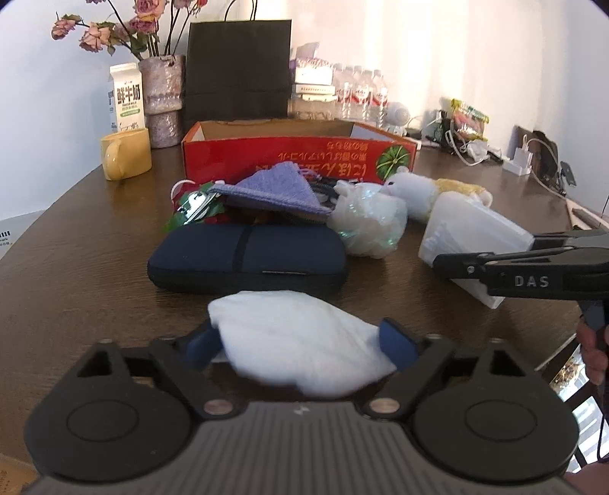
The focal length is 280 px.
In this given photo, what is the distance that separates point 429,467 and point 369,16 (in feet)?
3.251

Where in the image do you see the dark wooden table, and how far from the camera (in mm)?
(76, 267), 205 mm

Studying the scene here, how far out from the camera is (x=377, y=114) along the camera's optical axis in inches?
30.46

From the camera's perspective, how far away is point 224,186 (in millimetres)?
211

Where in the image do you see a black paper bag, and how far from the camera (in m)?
[238, 72], 0.575 m

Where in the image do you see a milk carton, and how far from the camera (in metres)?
(127, 99), 0.488 metres

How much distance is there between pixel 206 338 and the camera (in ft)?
0.390

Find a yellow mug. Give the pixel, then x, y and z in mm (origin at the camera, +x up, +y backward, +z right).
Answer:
[125, 158], at (162, -395, -300)

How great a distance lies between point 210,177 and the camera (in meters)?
0.334

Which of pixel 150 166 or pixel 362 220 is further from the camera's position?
pixel 150 166

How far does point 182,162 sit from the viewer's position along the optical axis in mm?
490

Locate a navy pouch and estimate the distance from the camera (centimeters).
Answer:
(247, 255), 18.3 centimeters

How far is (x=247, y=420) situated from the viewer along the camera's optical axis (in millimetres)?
54

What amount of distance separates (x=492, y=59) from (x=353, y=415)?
1.327 metres

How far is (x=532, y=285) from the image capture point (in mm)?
130

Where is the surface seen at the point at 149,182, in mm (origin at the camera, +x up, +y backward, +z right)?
(114, -394, -242)

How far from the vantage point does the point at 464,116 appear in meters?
0.843

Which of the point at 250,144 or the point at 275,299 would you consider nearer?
the point at 275,299

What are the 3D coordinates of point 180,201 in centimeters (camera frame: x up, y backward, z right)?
(4.8, -24.0, -11.1)

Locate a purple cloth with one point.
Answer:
(278, 187)

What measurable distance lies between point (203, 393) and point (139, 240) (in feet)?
0.765

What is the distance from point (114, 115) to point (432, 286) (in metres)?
0.697

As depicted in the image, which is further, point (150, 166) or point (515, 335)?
point (150, 166)
